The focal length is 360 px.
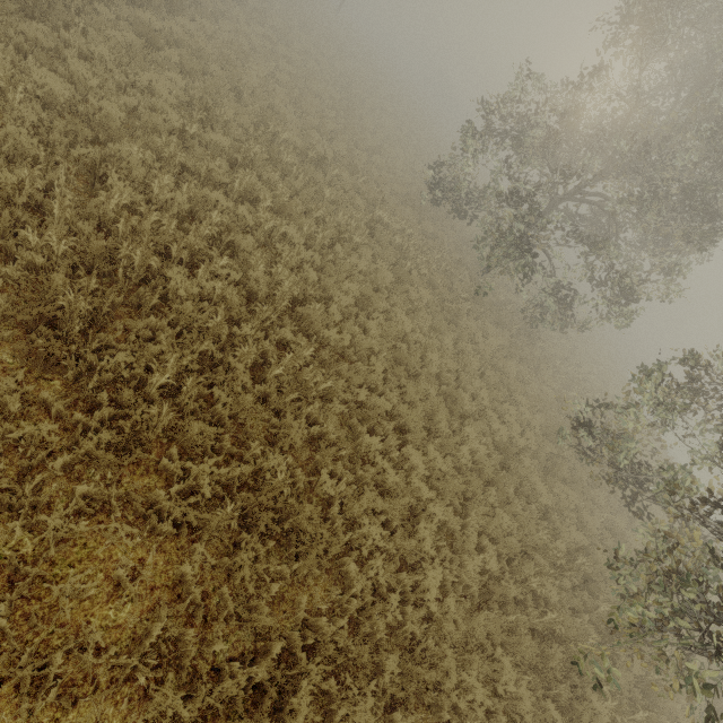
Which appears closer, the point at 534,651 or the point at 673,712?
the point at 534,651

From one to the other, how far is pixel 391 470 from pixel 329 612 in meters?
2.36

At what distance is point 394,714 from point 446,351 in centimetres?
831

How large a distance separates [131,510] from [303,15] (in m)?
33.5

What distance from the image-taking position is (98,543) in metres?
4.05

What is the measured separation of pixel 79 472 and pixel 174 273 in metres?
3.31

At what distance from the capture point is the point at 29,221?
5.26m

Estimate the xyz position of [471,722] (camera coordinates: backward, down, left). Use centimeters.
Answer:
(-532, 531, -162)

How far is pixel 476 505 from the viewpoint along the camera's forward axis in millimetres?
8062

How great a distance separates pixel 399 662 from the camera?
5469 mm

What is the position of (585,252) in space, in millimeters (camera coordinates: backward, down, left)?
(-14125, -4260, -8762)

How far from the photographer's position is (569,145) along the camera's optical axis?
15445 millimetres

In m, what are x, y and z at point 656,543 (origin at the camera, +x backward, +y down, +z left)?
(-7.70, 3.89, -6.29)

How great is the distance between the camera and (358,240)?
1127 cm

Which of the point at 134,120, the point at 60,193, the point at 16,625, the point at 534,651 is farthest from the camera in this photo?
the point at 134,120

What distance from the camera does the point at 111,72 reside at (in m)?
8.07

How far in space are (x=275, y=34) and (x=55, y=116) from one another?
56.7ft

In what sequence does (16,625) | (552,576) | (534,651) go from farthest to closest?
(552,576), (534,651), (16,625)

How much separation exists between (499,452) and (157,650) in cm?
898

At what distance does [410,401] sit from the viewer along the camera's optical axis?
8969mm

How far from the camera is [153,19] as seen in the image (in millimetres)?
10461

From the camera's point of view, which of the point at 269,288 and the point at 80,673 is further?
the point at 269,288

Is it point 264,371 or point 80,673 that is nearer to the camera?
point 80,673
